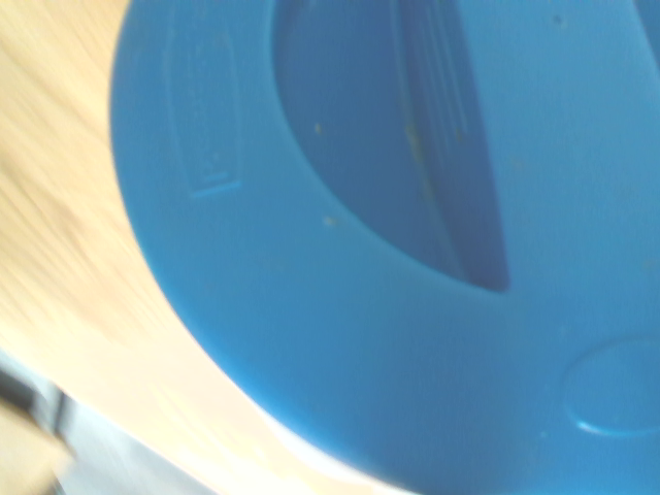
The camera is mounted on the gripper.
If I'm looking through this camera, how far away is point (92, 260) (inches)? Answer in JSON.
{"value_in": 16.0}
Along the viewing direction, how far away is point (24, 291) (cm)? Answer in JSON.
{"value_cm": 40.8}
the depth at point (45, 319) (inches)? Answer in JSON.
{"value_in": 16.5}
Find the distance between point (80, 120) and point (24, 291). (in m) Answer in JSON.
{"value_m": 0.122}
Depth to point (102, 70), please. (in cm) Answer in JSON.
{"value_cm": 36.0}
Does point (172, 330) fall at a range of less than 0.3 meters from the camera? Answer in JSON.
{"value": false}
